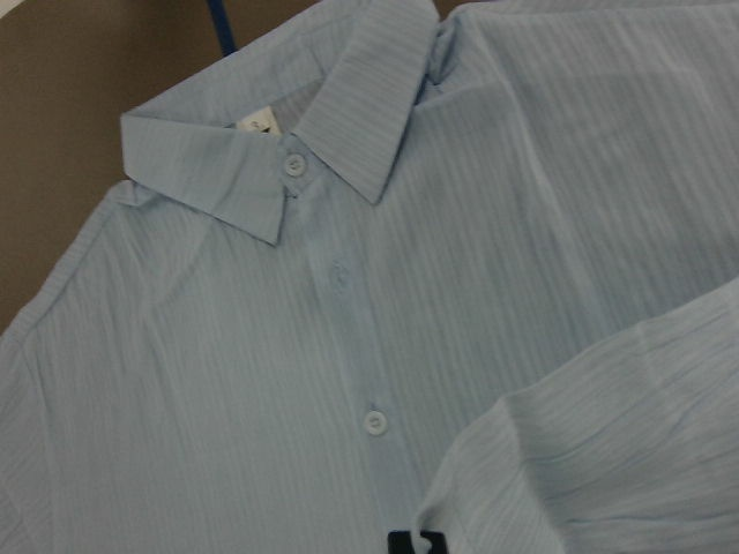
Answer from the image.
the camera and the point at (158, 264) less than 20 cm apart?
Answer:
No
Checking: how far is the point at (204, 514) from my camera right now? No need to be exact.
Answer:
32 cm
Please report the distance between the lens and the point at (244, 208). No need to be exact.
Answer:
32 cm
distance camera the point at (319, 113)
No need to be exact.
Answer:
30 cm
